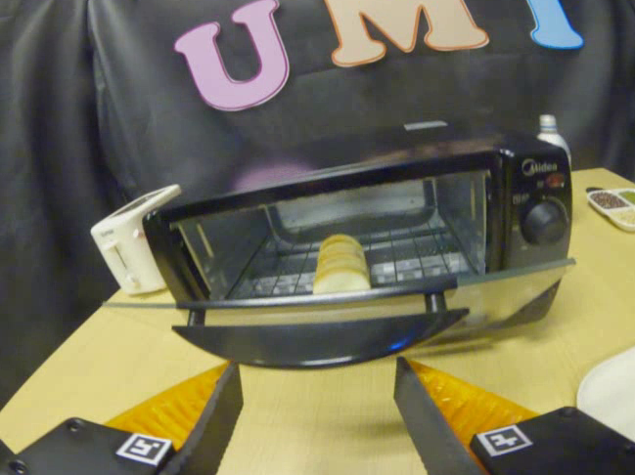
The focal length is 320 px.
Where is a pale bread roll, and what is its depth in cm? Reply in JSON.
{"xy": [341, 264], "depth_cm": 28.3}
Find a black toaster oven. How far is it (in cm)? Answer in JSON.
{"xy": [372, 228], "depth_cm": 45.7}
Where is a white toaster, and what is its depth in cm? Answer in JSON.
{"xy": [131, 242], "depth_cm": 49.5}
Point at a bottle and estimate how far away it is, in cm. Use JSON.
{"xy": [551, 132], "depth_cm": 35.7}
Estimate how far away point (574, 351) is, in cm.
22.3
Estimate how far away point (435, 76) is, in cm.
57.1
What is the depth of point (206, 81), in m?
0.671
